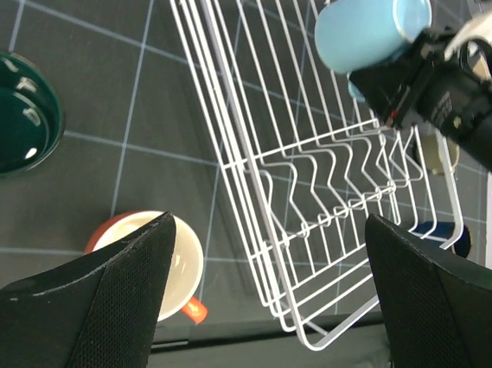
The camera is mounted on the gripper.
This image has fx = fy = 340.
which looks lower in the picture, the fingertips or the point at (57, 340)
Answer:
The point at (57, 340).
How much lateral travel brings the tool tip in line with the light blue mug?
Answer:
91 mm right.
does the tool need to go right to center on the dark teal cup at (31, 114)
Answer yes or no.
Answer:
No.
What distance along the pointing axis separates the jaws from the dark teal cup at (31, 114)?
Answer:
Approx. 150 mm.
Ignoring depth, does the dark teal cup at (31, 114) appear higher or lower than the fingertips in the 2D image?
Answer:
Higher.
